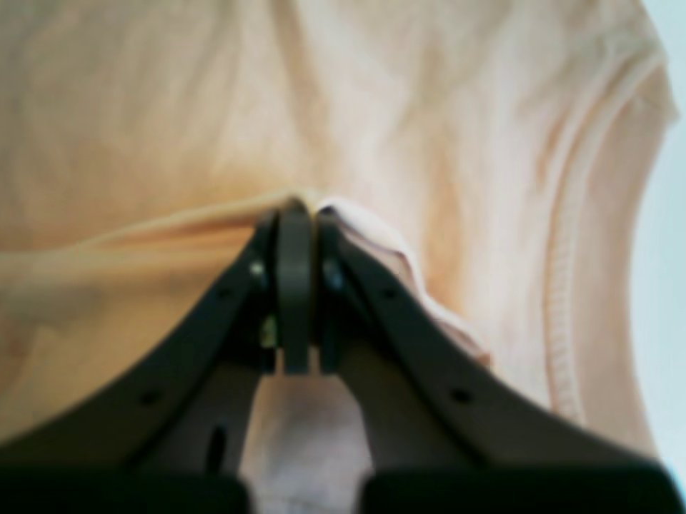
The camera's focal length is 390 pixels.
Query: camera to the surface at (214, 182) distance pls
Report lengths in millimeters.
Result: Around 189 mm.
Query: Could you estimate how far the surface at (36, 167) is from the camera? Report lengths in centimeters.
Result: Around 19.4 cm.
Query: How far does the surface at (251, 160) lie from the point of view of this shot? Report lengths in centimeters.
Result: Around 18.7 cm.
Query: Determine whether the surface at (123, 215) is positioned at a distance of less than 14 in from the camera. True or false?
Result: True.
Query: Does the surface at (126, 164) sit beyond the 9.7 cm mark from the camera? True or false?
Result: True.
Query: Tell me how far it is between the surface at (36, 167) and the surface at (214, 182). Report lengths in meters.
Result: Around 0.101 m.
